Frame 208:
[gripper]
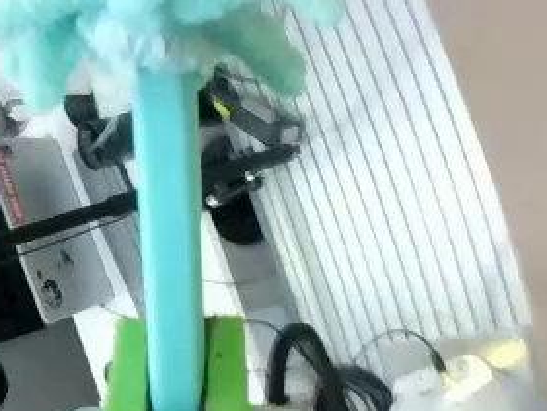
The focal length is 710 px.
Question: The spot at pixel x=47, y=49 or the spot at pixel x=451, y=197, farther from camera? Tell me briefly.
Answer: The spot at pixel x=451, y=197 is farther.

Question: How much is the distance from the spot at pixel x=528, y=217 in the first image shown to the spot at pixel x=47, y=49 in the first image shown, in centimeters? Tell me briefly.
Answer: Somewhere around 60 cm.

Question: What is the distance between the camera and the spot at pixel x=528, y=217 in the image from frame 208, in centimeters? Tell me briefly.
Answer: About 64 cm from the camera.

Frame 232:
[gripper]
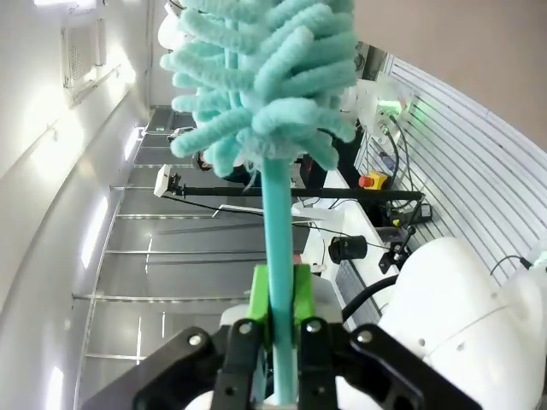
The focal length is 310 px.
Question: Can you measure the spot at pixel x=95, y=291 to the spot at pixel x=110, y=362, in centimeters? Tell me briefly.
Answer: ~75 cm

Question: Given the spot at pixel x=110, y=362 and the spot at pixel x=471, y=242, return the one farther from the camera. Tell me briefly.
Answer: It would be the spot at pixel x=110, y=362.

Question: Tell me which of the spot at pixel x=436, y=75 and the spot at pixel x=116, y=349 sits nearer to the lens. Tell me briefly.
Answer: The spot at pixel x=436, y=75, I think.

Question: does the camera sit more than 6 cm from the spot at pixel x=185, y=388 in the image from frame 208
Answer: yes

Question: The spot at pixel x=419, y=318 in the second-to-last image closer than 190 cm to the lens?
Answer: yes

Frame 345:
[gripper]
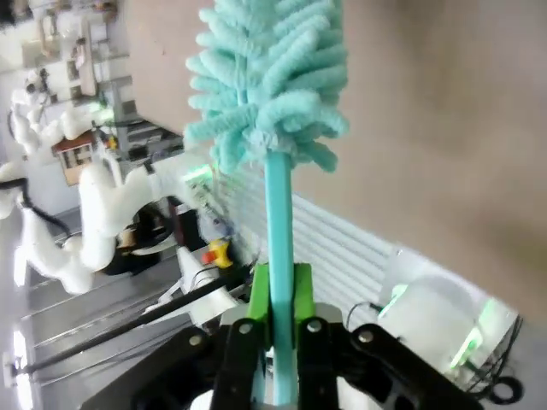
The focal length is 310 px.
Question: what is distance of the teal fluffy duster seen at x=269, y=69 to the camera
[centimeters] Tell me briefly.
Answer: Estimated at 11 cm.

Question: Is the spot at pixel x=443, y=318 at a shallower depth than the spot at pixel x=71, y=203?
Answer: yes

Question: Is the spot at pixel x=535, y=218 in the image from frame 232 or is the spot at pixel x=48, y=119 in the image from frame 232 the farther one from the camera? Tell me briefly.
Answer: The spot at pixel x=48, y=119 in the image from frame 232 sits farther back.

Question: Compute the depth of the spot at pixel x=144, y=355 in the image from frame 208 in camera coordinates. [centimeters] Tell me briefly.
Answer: 13 cm or so.

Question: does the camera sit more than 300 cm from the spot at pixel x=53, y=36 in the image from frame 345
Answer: yes

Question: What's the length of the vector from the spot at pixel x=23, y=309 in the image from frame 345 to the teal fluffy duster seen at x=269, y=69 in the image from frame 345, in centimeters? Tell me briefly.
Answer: approx 454 cm

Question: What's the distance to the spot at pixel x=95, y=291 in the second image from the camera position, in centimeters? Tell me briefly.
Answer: Estimated at 259 cm.

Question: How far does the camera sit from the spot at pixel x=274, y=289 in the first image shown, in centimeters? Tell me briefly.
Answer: Roughly 112 cm from the viewpoint.

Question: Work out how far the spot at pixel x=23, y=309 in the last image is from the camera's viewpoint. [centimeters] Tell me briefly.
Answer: Somewhere near 294 cm.

